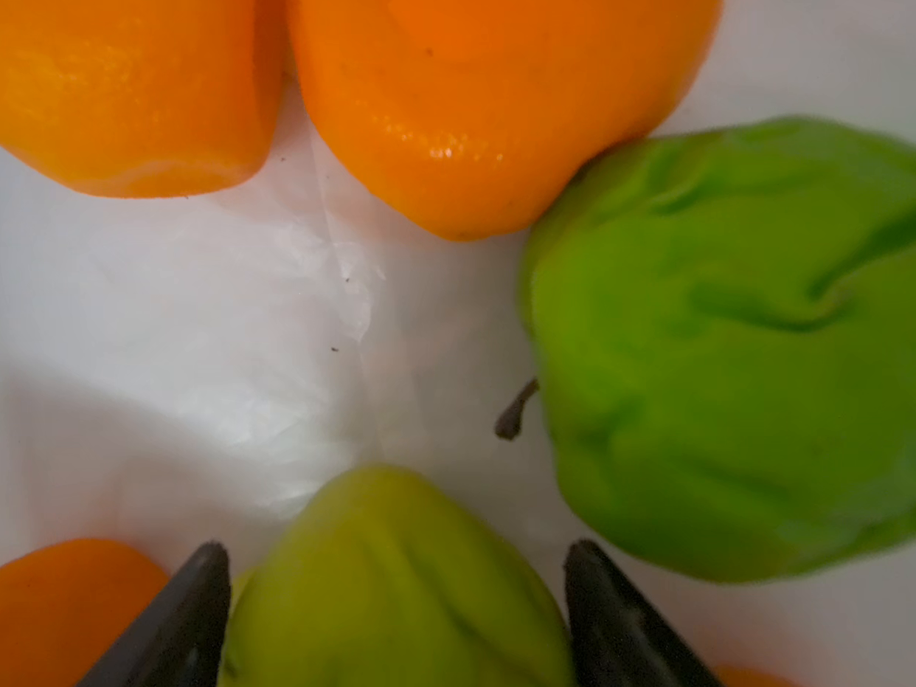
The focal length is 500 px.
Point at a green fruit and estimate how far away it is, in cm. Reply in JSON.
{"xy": [373, 648], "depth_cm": 7.2}
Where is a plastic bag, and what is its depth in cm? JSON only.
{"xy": [4, 365], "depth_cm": 14.2}
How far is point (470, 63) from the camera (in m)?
0.072
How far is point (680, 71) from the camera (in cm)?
8.0
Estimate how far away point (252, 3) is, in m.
0.080
